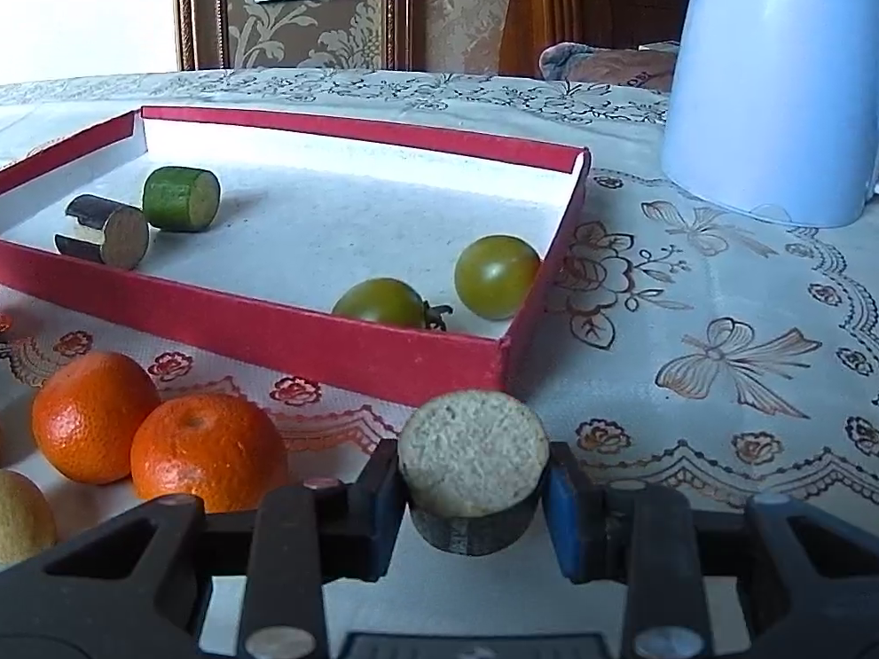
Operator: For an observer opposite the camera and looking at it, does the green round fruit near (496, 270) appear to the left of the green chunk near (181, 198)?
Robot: yes
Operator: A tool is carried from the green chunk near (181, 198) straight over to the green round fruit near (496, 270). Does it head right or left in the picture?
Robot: right
